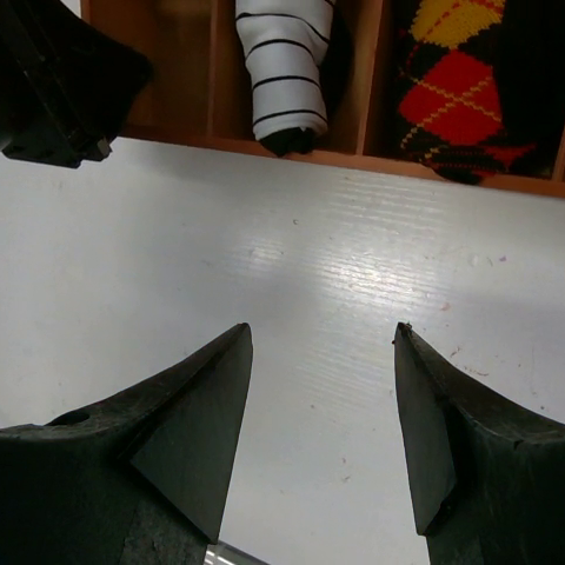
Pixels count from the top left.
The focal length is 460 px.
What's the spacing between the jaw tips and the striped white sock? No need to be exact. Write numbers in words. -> Fourteen centimetres
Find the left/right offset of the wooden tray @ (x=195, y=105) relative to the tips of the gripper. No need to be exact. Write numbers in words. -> Eight centimetres to the left
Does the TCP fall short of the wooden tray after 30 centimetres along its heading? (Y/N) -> N
